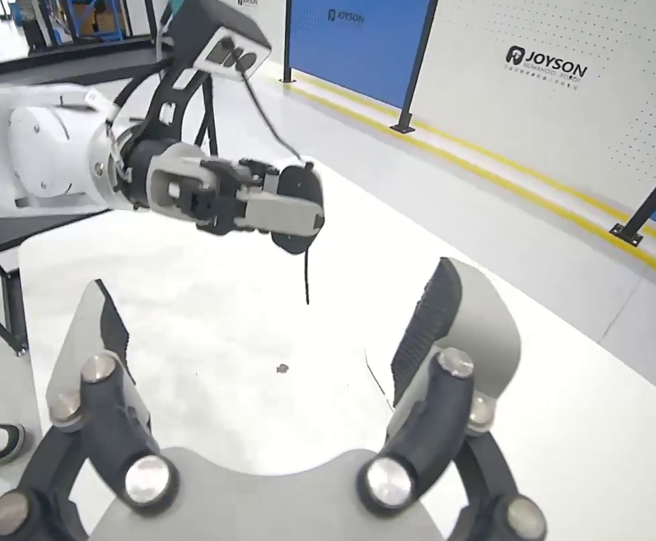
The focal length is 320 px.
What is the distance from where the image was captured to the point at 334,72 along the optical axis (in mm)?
2336

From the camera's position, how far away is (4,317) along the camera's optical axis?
94.7cm

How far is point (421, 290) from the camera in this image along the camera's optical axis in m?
0.476

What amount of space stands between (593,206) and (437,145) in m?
0.837

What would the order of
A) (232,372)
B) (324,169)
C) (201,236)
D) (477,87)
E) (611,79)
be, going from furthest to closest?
(477,87) → (611,79) → (324,169) → (201,236) → (232,372)

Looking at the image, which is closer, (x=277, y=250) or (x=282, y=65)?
(x=277, y=250)

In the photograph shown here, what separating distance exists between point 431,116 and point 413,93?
0.180m

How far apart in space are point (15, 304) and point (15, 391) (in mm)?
291

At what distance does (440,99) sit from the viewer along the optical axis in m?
1.958

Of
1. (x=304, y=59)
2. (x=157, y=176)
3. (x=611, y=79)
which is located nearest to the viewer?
(x=157, y=176)

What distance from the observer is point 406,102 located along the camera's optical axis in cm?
210.6

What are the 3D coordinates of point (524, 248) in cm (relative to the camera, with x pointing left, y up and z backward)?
(-84.1, 8.4, -152.6)

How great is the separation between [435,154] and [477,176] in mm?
301

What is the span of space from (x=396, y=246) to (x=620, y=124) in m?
1.601

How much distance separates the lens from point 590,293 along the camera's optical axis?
54.61 inches

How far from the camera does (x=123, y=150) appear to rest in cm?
21.7

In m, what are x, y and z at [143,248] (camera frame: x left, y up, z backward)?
(0.281, 0.026, -0.459)

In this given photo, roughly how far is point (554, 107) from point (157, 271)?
1.922 meters

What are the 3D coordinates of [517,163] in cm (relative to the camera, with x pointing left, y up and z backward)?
(-100.9, 55.9, -184.3)

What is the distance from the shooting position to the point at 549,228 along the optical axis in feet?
5.433

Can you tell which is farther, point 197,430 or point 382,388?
point 382,388

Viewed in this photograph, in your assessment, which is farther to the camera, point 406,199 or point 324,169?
point 406,199

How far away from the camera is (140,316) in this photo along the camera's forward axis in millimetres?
382
